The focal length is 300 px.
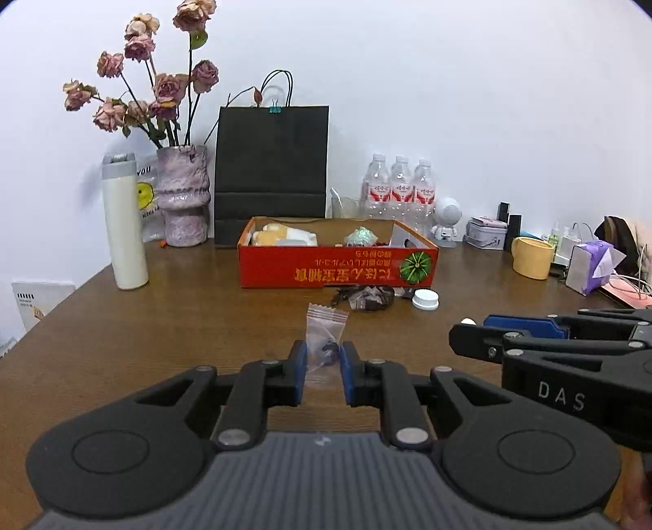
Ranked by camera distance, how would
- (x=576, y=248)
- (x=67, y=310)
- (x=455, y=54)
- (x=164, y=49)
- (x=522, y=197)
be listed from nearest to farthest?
(x=67, y=310) → (x=576, y=248) → (x=164, y=49) → (x=455, y=54) → (x=522, y=197)

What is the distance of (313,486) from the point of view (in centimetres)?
4.6

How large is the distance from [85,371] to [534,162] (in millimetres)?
1195

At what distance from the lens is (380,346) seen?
34.6 centimetres

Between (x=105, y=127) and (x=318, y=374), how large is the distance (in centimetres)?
62.4

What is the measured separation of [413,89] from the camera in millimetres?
685

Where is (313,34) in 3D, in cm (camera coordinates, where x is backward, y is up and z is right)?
(-60.8, 61.8, -2.7)

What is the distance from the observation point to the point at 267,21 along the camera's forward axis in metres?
0.579

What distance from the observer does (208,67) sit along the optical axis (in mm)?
486

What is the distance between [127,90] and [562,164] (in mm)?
1404

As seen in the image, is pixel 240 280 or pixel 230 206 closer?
pixel 240 280

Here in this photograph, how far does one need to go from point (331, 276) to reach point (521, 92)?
0.872 m

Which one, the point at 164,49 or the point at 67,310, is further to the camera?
the point at 164,49

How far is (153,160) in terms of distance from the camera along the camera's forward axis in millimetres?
638

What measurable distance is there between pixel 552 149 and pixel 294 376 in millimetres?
1137

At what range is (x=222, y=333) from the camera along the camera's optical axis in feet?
1.164

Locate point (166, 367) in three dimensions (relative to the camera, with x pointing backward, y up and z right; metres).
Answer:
(-0.284, -0.100, -0.169)

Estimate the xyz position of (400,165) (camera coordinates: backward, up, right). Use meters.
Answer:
(-0.738, 0.279, 0.196)

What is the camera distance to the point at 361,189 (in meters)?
0.782

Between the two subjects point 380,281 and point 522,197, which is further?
point 522,197

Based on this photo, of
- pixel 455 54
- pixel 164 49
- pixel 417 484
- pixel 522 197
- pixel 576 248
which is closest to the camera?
pixel 417 484

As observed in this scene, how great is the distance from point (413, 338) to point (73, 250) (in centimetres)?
101.3

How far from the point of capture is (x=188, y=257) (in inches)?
23.91
